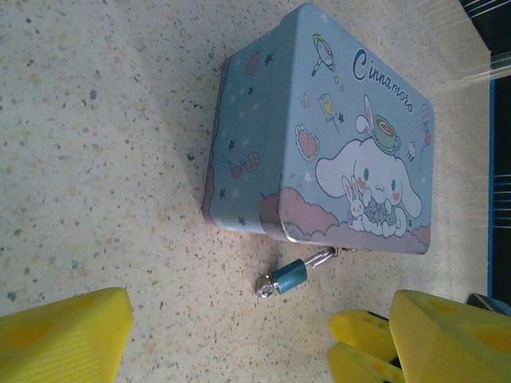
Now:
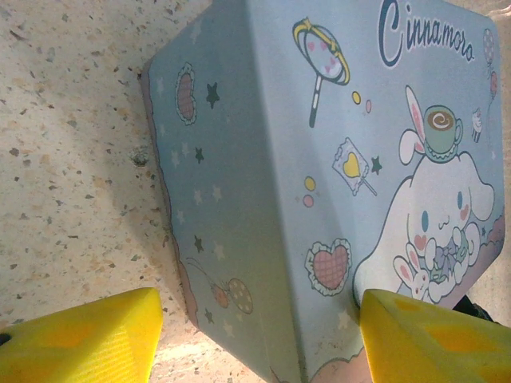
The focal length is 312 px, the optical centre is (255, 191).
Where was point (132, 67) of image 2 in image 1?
[191, 100]
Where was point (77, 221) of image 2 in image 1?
[153, 187]
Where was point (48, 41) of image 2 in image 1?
[150, 83]
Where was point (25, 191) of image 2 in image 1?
[129, 164]
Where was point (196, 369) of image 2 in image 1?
[211, 302]
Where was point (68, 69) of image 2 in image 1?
[158, 98]
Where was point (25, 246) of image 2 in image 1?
[125, 196]
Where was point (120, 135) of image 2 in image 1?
[181, 139]
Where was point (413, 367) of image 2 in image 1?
on the gripper
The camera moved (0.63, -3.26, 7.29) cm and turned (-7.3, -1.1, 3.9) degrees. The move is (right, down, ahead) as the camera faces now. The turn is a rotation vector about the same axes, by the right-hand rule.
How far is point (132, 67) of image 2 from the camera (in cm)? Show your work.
Same point in image 1: (191, 100)
Lens distortion: small
Without the rotation = (191, 100) rotated by (7.3, 1.1, -3.9) degrees = (187, 60)
Parallax in x = 187 - 132 = 55 px
Pixels from centre = 187 - 255 = -68 px
Depth = (focal length · move right - pixels from centre · move ahead) / parallax = (312 · 0.63 - (-68) · 7.29) / 55 = (196.56 - (-495.72)) / 55 = 692.28 / 55 = 12.6 cm
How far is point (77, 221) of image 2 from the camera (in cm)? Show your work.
Same point in image 1: (153, 187)
Lens distortion: small
Without the rotation = (153, 187) rotated by (7.3, 1.1, -3.9) degrees = (157, 154)
Parallax in x = 157 - 77 = 80 px
Pixels from centre = 157 - 255 = -98 px
Depth = (focal length · move right - pixels from centre · move ahead) / parallax = (312 · 0.63 - (-98) · 7.29) / 80 = (196.56 - (-714.42)) / 80 = 910.98 / 80 = 11.4 cm
